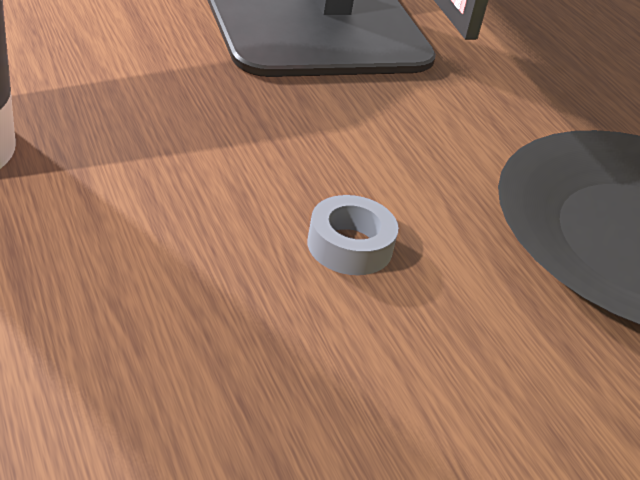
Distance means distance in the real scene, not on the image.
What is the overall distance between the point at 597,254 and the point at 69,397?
0.33m

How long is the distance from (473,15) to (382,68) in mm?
222

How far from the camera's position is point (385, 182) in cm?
61.2

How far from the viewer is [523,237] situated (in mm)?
557

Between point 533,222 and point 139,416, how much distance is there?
0.28m

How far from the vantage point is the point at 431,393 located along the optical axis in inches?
18.65

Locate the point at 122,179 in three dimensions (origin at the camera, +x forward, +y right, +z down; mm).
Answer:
(575, -125, -38)

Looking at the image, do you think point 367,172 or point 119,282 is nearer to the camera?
point 119,282

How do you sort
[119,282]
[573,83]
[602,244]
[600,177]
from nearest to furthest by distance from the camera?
[119,282]
[602,244]
[600,177]
[573,83]

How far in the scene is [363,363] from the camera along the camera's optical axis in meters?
0.48

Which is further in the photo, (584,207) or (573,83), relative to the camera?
(573,83)

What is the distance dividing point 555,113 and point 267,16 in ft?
0.81

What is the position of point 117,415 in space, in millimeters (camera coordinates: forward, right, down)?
(435, -97, 84)

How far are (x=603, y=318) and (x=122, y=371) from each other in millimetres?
280

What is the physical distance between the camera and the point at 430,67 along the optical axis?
0.74m

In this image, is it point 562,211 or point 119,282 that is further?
point 562,211

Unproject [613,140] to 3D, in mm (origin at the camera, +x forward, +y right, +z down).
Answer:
(662, 214, -73)

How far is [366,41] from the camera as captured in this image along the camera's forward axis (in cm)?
74.1

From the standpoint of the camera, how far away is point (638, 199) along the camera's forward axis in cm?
63.1

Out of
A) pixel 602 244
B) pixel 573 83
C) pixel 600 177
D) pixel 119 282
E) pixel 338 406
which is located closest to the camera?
pixel 338 406

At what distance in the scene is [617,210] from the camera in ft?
2.03

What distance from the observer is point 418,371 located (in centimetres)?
48.4

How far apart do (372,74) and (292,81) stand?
68mm
